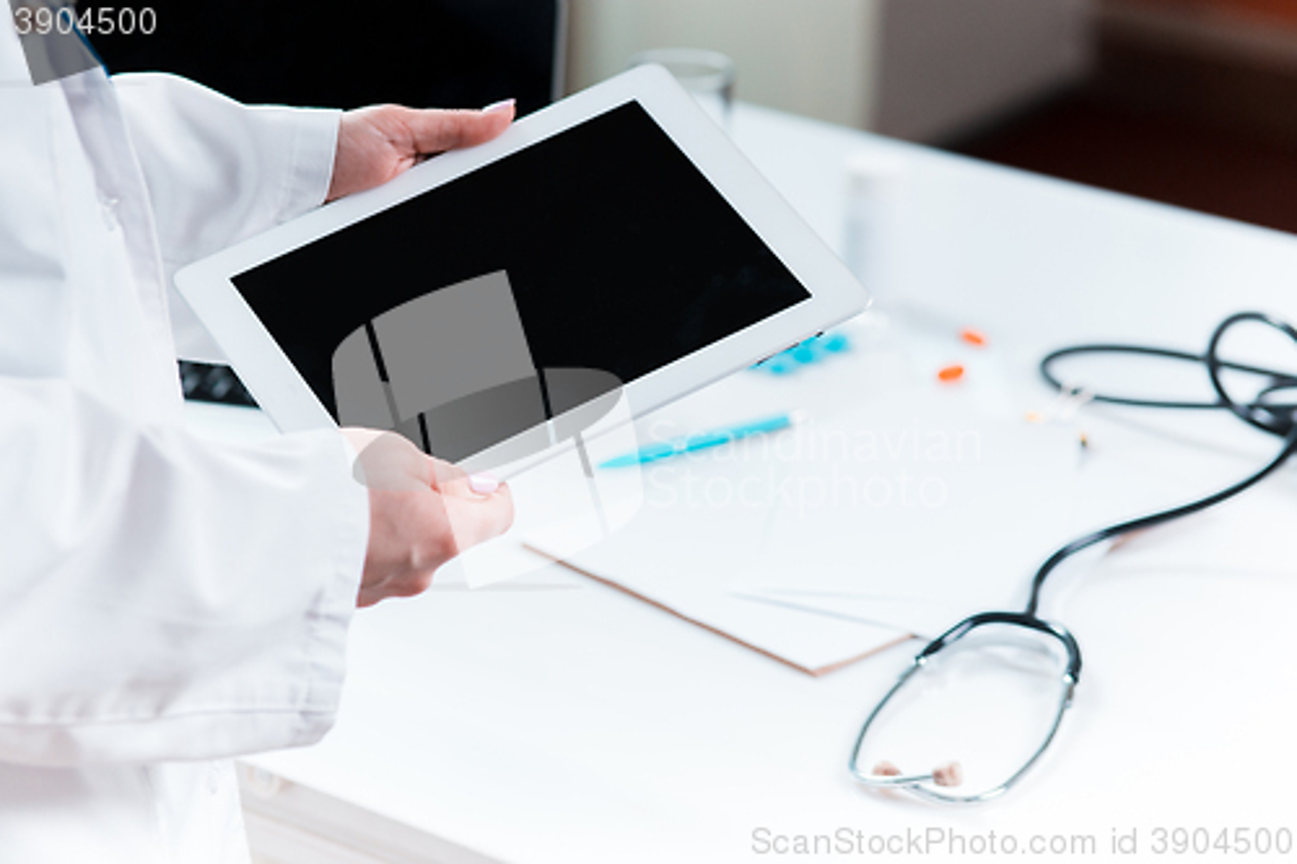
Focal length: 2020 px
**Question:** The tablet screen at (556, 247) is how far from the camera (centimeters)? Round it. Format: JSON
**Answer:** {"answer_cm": 83}

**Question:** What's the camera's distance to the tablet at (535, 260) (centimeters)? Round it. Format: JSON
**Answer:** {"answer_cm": 82}

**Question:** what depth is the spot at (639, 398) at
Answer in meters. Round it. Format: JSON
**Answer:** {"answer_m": 0.79}

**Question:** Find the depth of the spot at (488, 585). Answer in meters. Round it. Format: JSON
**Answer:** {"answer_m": 0.90}

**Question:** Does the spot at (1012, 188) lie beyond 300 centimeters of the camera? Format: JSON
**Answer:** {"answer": false}

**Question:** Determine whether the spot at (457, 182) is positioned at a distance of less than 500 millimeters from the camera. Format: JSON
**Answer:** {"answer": false}

